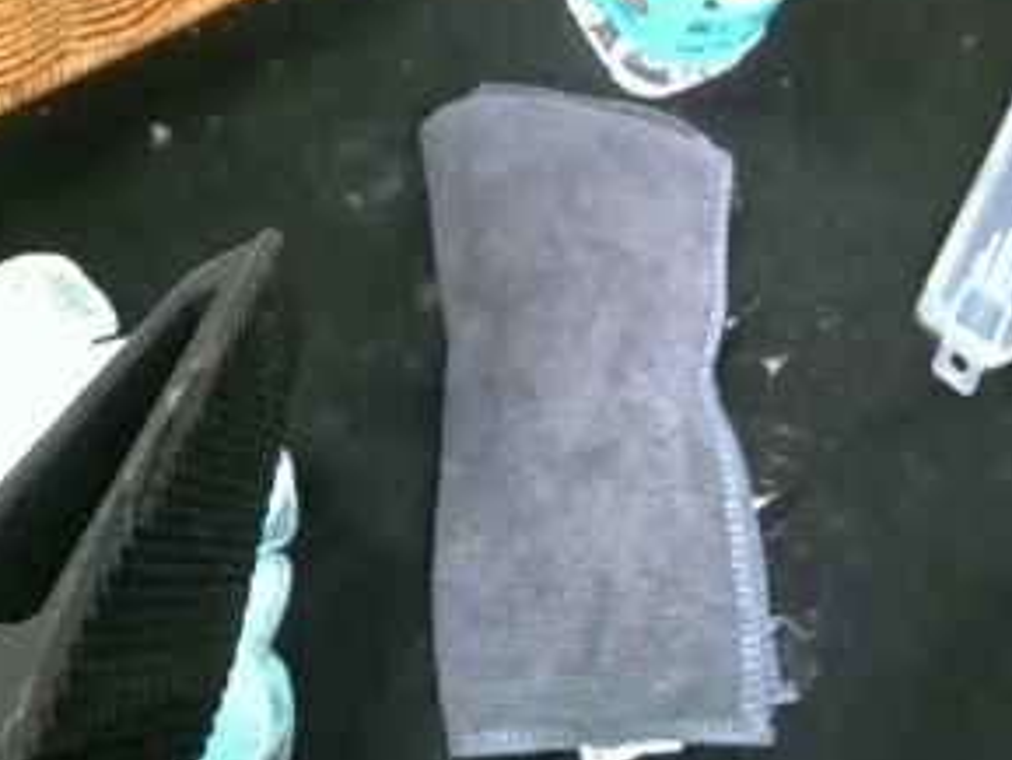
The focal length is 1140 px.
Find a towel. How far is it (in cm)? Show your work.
Position in the image: (579, 422)
Edges: (583, 95), (613, 749)
Size in the image = √((613 − 583)² + (749 − 95)²) = 655 px
True size ≈ 17.5 cm
Distance = focal length × true size ÷ size in the image = 1140 × 17.5 ÷ 655 = 30.5 cm
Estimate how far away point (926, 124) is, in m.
0.415
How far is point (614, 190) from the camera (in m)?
0.322
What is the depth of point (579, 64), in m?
0.375
